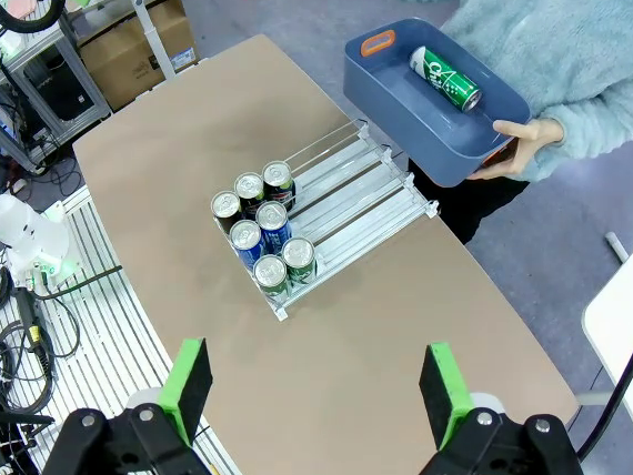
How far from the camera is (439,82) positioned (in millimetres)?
622

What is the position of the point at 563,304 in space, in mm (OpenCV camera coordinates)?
(1159, 312, 1610)

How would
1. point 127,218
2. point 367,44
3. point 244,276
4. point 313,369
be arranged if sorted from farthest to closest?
point 127,218
point 244,276
point 313,369
point 367,44

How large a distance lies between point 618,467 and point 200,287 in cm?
204.5

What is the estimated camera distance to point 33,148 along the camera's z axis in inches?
68.09

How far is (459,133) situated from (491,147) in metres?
0.06

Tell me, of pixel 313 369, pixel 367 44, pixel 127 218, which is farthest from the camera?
pixel 127 218

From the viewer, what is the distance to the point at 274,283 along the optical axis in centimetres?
60.4

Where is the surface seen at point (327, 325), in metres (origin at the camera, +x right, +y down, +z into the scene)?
(0.020, 0.161, 0.719)

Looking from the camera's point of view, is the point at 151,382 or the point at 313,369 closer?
the point at 313,369

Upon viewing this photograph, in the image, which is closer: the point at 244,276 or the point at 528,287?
the point at 244,276

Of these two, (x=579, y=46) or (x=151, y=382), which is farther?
(x=151, y=382)

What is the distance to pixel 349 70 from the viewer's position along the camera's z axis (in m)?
0.61

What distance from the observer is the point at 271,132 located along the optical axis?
87.4 centimetres

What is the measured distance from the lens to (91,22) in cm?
177.7

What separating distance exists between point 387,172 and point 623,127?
1.591 ft

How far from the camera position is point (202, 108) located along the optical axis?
35.65 inches

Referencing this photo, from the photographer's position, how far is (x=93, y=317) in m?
0.86

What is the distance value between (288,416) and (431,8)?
2.56 meters

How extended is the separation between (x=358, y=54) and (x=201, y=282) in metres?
0.51

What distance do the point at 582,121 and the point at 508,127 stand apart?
16.1cm

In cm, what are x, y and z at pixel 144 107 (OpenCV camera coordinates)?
(-43.4, -33.3, 91.6)

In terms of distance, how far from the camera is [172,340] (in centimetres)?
71.3
